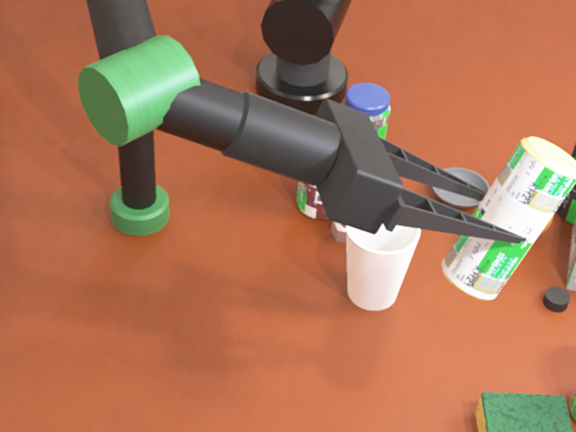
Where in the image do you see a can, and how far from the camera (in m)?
[512, 211], 0.776 m

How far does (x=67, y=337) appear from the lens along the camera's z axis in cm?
115.9

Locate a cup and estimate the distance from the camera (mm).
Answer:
(378, 268), 1154 mm

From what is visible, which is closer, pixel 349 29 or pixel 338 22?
pixel 338 22

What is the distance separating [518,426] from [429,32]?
0.830 meters

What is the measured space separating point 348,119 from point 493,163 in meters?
0.725

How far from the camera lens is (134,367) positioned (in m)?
1.133

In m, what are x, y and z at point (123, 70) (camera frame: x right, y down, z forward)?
(-0.109, -0.097, 0.658)

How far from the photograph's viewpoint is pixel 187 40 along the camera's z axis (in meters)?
1.630

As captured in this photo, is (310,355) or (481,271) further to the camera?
(310,355)

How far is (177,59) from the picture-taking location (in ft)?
2.221

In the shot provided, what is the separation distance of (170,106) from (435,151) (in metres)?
0.832

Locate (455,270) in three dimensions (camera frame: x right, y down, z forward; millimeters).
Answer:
(138, 45, 811)

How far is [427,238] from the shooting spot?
131.9 cm

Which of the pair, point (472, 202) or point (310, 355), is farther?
point (472, 202)

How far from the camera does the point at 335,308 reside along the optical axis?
1.218 m

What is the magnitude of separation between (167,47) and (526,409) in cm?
61.5

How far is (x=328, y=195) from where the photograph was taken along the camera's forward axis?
718 mm

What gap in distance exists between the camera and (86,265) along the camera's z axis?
4.085 feet
